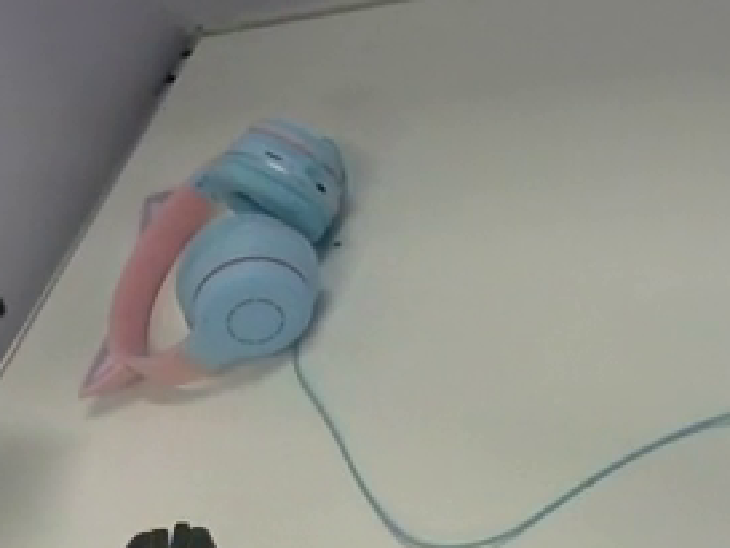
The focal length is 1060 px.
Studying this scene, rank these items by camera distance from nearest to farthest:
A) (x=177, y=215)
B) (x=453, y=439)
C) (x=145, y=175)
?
1. (x=453, y=439)
2. (x=177, y=215)
3. (x=145, y=175)

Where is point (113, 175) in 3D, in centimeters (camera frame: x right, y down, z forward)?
(-22.0, -8.7, 92.4)

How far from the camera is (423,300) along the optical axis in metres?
0.603

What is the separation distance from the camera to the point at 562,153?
2.030 feet

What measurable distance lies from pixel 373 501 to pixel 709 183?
0.225 metres

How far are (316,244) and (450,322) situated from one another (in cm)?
13.5

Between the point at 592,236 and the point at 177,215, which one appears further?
the point at 177,215

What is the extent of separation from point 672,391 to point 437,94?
297 mm

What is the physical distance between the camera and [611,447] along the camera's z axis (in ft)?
1.587

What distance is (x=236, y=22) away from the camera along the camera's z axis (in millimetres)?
937

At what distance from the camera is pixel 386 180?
68.8 cm

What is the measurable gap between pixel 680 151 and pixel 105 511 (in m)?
0.384

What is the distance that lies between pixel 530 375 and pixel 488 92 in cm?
22.3

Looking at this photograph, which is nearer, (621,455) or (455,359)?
(621,455)

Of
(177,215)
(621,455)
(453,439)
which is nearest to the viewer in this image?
(621,455)

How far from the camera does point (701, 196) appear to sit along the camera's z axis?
0.548 meters

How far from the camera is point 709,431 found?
46.4cm

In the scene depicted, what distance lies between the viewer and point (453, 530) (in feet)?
1.631

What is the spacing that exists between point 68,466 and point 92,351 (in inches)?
3.94

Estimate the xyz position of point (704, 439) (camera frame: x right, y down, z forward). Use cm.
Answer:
(14.2, 7.1, 46.3)

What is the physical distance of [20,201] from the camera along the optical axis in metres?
0.865

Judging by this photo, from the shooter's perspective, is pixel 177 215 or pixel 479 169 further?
pixel 177 215

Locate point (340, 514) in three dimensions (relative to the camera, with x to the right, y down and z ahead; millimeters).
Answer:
(-12, 123, 537)
